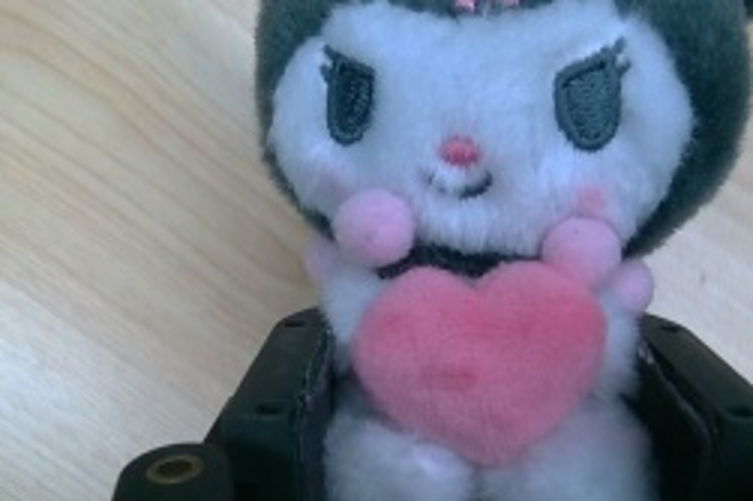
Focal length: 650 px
Prompt: Sweeping upward from the bottom border of the picture, would the plush toy be reached after the pink heart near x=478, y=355?
Response: Yes

Prompt: Would the test x < width / 2 evaluate to true for the plush toy?
Response: No

